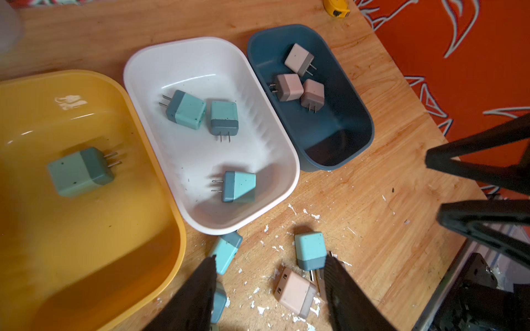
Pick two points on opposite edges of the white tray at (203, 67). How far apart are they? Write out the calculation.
Physical size: about 24.6 cm
Edges: (176, 41), (253, 219)
Size in the image = sqrt((253 - 176)^2 + (219 - 41)^2) = 194 px
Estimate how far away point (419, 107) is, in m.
0.494
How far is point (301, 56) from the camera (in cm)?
35.8
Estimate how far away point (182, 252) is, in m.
0.190
